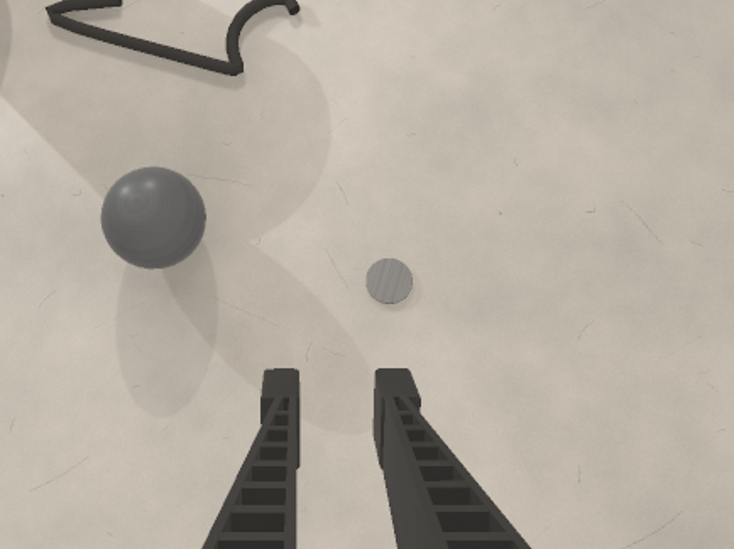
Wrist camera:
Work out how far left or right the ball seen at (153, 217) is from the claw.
6.6 centimeters left
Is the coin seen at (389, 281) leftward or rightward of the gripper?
Right
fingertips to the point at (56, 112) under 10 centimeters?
No
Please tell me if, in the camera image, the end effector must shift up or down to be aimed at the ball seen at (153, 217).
Up
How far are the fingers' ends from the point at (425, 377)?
9.5 centimeters
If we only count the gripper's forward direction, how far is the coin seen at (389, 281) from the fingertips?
9.9 centimeters
